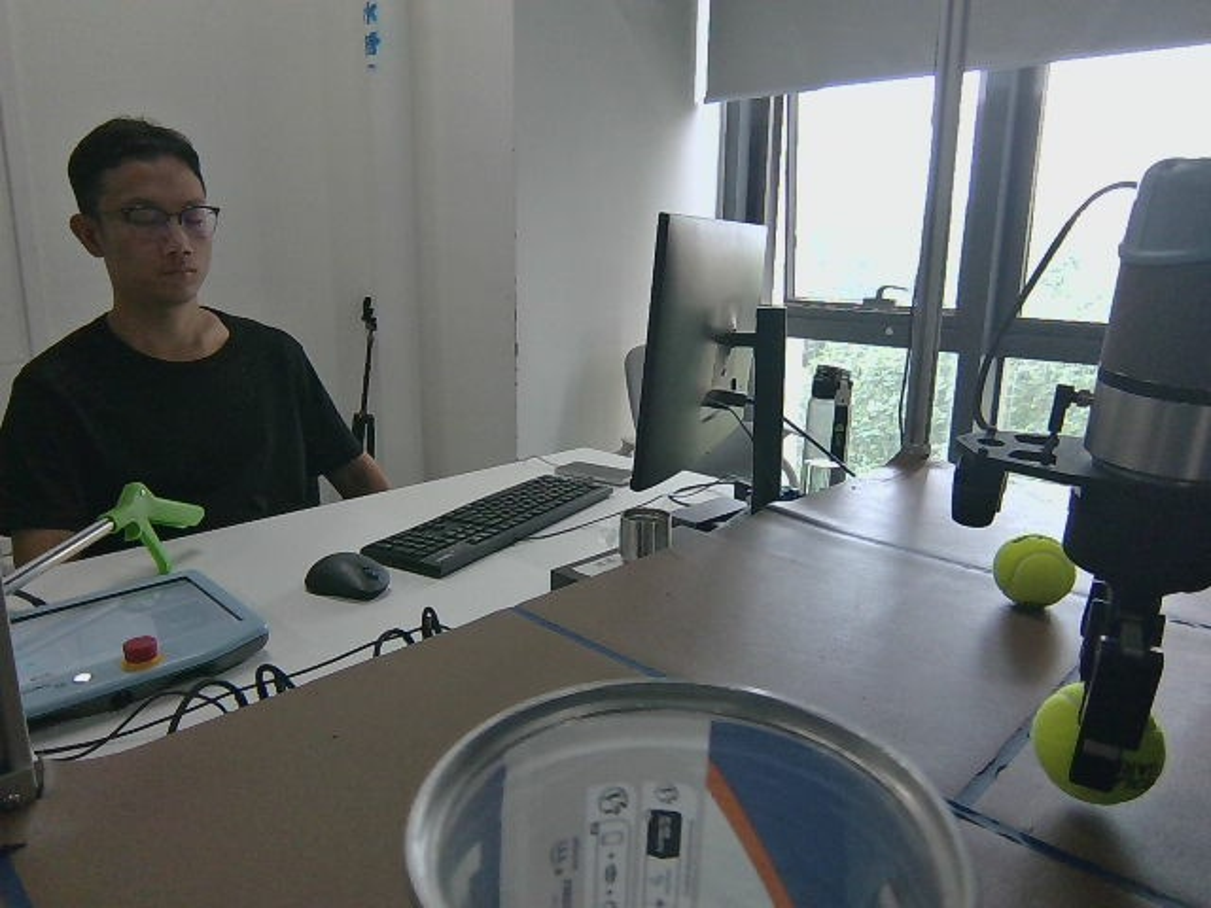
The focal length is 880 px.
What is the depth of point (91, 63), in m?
2.12
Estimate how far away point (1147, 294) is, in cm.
39.2
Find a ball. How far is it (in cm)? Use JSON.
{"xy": [1032, 568], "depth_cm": 77.1}
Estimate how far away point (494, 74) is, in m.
2.22
